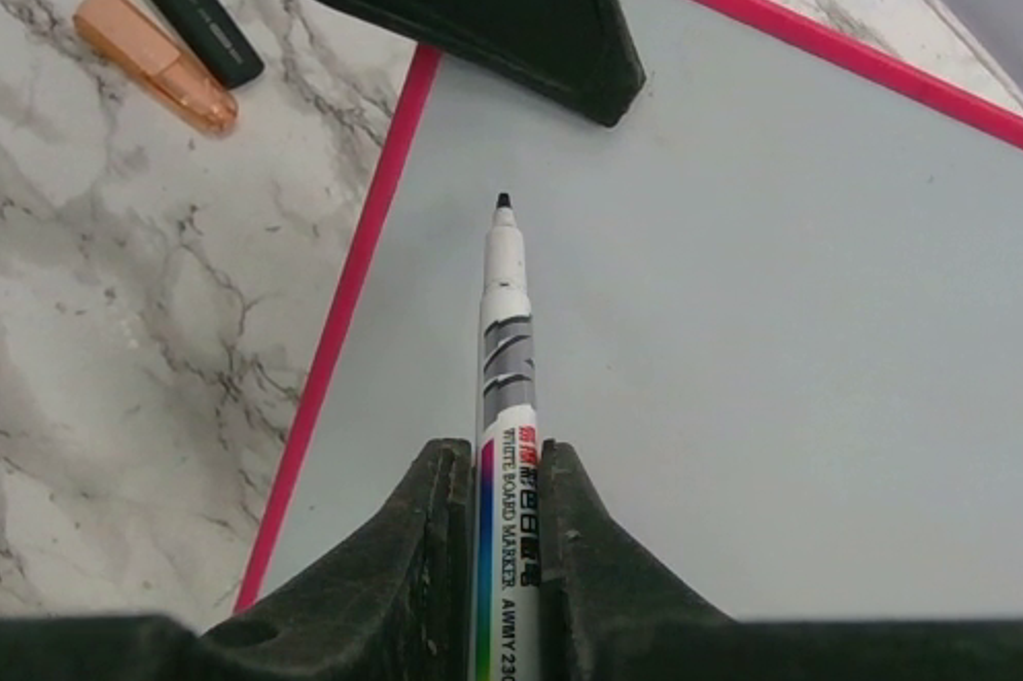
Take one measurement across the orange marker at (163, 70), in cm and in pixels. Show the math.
Real size ~ 8.9 cm
Opposite edges: (83, 0), (230, 129)
Apparent size = sqrt((230 - 83)**2 + (129 - 0)**2) = 196 px
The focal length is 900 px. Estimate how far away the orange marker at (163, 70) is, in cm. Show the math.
Depth = focal length * real size / apparent size = 900 * 8.9 / 196 = 40.9 cm
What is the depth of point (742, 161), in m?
0.207
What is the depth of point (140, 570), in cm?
35.4
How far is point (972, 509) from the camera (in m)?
0.258
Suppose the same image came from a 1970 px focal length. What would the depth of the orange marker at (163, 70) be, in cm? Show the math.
Depth = focal length * real size / apparent size = 1970 * 8.9 / 196 = 89.5 cm
